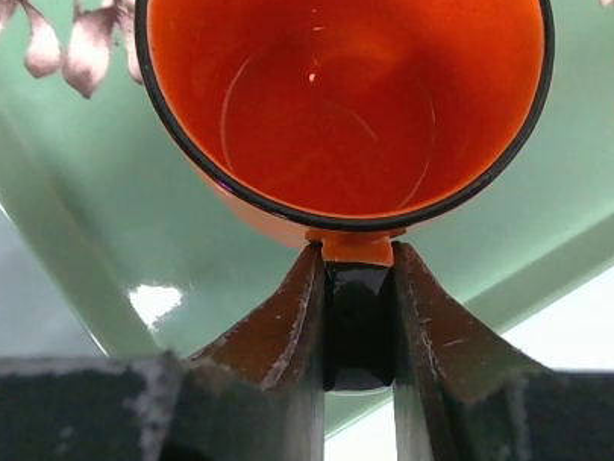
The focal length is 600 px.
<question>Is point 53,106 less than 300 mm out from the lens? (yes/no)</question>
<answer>Yes.</answer>
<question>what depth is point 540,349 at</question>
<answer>246 mm.</answer>
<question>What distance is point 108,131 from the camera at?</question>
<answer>211 mm.</answer>
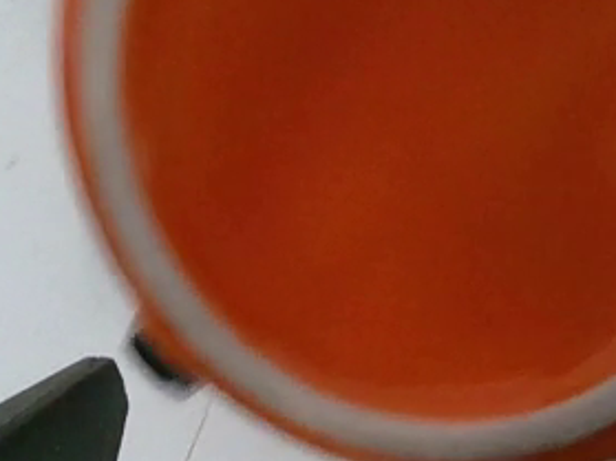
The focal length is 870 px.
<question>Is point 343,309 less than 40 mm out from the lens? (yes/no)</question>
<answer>No.</answer>
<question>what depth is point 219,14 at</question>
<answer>90 mm.</answer>
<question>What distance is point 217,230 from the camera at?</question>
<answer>95 mm.</answer>
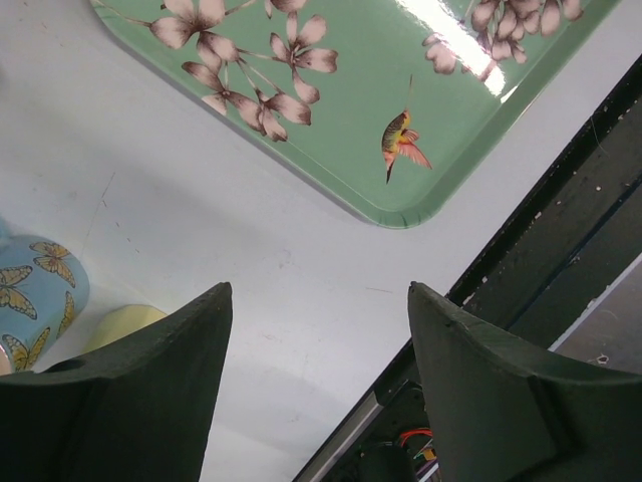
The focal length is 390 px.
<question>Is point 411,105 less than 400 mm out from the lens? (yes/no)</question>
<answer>Yes.</answer>
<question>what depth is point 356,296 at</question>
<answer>372 mm.</answer>
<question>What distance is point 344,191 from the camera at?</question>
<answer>323 mm.</answer>
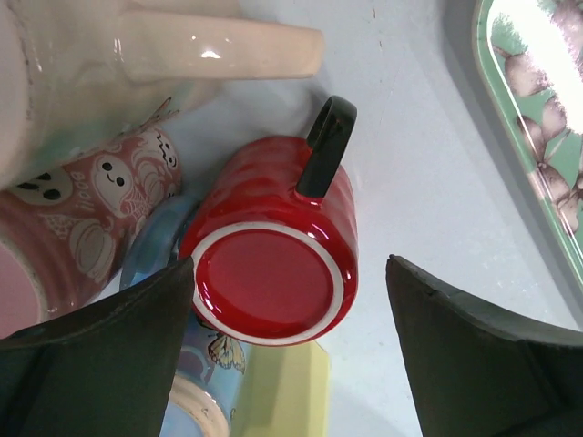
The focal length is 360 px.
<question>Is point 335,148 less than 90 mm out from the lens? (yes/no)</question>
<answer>No.</answer>
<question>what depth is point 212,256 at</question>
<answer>151 mm.</answer>
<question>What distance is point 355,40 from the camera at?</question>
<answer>182 mm.</answer>
